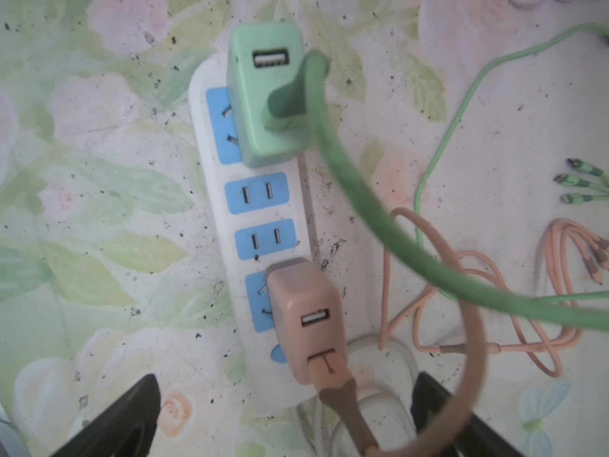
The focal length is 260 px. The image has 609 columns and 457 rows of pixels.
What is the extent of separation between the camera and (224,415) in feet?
0.564

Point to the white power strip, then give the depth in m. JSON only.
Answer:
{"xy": [264, 206], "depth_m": 0.137}

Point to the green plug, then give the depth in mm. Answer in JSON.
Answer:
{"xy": [267, 95], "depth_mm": 95}

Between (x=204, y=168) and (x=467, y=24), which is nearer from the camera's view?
(x=204, y=168)

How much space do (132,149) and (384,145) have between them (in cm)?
16.2

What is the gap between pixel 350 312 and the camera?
0.196 m

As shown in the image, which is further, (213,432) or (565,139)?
(565,139)

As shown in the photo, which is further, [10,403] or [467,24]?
[467,24]

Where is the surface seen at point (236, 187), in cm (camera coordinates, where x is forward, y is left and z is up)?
(13.2, 3.6, 1.9)

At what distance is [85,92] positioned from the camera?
129 mm

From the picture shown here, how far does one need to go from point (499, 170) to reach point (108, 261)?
11.56 inches

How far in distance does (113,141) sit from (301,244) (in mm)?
116

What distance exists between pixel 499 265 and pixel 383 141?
15.5 cm

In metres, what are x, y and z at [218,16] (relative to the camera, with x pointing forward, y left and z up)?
(0.146, 0.049, 0.111)

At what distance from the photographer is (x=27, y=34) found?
0.119m

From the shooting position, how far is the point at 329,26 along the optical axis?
0.167 metres

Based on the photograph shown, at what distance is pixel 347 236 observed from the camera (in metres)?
0.188

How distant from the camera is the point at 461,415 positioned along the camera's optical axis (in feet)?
0.224

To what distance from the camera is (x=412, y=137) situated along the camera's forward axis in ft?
0.643

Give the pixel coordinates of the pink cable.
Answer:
[477,317]
